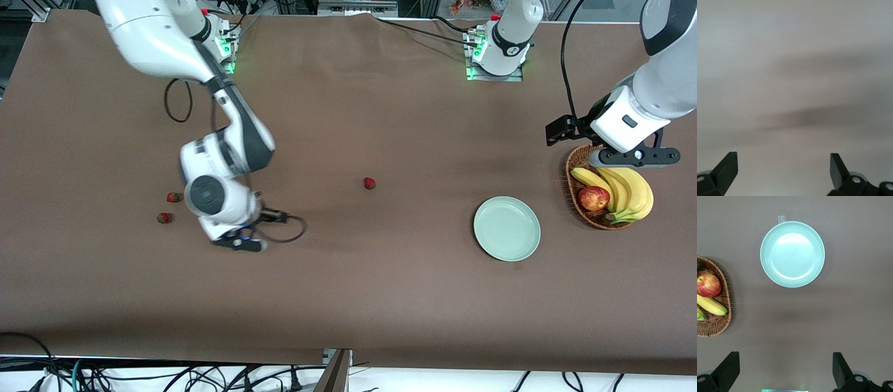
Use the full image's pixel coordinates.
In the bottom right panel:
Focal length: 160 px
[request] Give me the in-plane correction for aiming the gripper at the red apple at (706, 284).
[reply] 25.7 cm left; 6.8 cm up
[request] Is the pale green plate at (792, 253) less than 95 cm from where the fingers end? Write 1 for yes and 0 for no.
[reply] 1
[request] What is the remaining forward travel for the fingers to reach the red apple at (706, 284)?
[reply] about 30.9 cm
